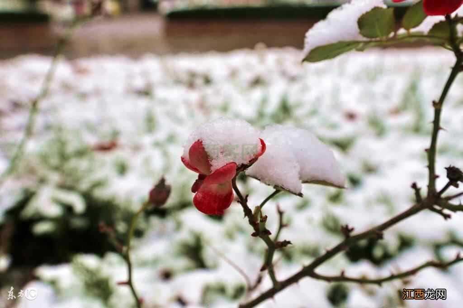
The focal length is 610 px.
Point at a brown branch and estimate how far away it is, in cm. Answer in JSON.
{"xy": [258, 233], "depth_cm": 33.8}
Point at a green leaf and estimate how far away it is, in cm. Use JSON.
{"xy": [331, 51], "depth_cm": 35.2}
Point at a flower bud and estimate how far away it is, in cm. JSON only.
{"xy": [159, 193], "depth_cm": 43.1}
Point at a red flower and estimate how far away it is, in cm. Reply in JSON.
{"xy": [212, 181], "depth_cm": 28.9}
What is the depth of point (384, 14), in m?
0.341
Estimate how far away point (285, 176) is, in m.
0.319
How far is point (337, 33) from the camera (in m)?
0.359
